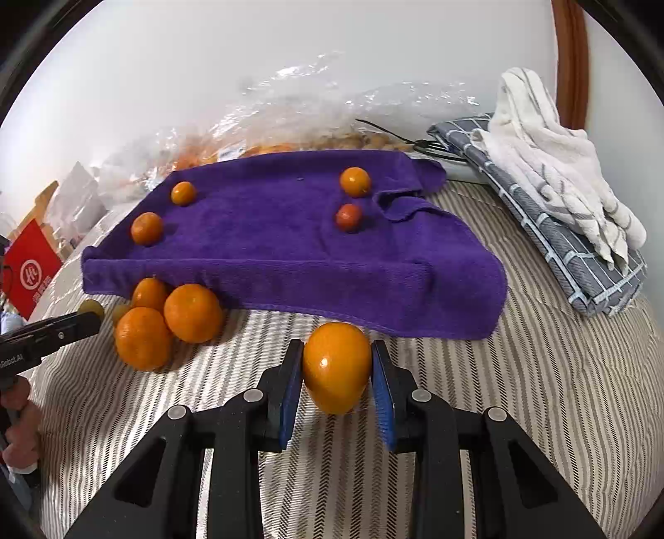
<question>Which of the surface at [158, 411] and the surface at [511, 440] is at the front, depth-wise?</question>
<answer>surface at [511, 440]</answer>
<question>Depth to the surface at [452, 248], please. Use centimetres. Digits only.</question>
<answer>13.8</answer>
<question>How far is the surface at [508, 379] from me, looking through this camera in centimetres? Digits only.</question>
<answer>11.7</answer>
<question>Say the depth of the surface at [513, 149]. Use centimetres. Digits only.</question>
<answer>19.4</answer>
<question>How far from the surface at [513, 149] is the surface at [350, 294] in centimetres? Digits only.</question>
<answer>23.5</answer>
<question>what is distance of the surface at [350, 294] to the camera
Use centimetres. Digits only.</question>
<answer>14.3</answer>
